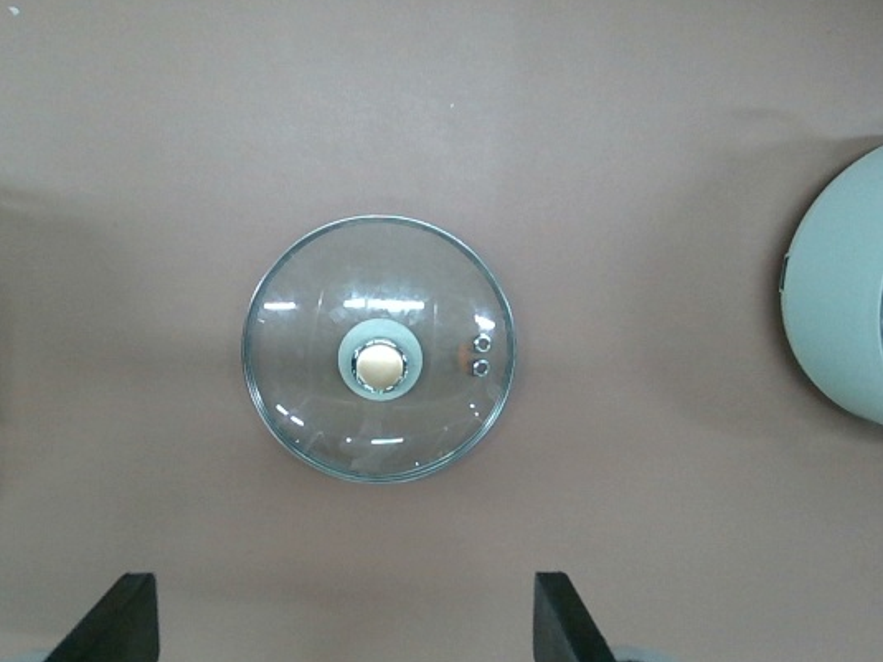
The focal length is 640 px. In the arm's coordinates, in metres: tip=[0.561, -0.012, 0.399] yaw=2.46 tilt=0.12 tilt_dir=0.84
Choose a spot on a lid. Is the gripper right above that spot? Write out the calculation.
Lid: at (380, 331)
Going straight down, the gripper lands at: (378, 327)
Gap right in the picture ≈ 0.002 m
Gap up in the picture ≈ -0.004 m
Picture right, in the arm's axes = (cos(yaw), sin(yaw)) = (cos(2.46), sin(2.46)) = (-0.777, 0.630)
Picture up, in the arm's axes = (-sin(yaw), cos(yaw)) = (-0.630, -0.777)
Move = gap right * picture right + gap up * picture up = 0.002 * (-0.777, 0.630) + (-0.004) * (-0.630, -0.777) = (0.001, 0.004) m
Target = tip + move = (0.561, -0.012) + (0.001, 0.004) = (0.562, -0.008) m
Length of the move = sqrt(0.001^2 + 0.004^2) = 0.004 m
Lined up (within 0.02 m)? 0.004 < 0.02, so yes
